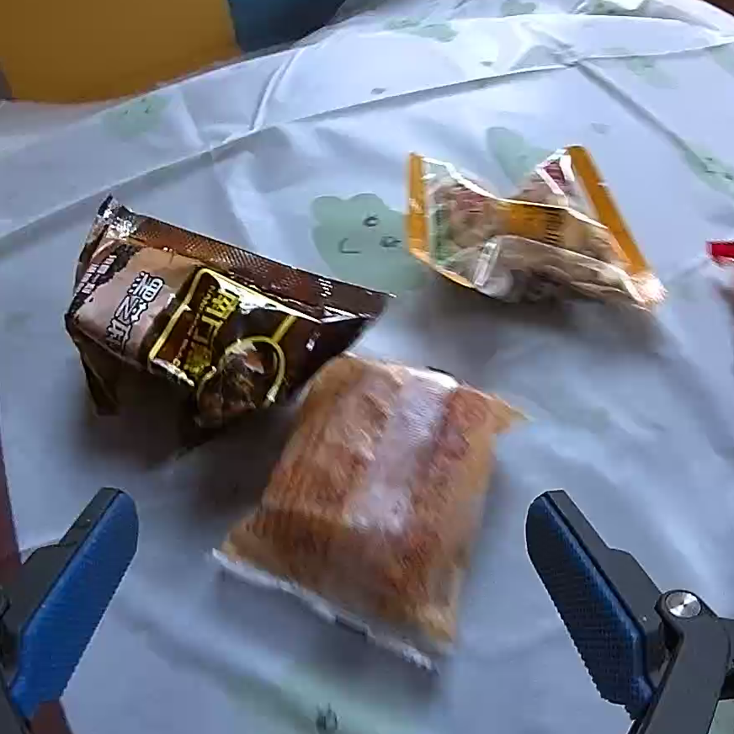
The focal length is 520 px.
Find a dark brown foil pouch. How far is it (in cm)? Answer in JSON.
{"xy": [210, 325], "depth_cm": 15.5}
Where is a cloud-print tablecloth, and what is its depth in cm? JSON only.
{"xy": [630, 114], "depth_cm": 26.0}
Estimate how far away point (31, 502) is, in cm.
16.2
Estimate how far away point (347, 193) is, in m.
0.23
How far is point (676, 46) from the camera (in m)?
0.32
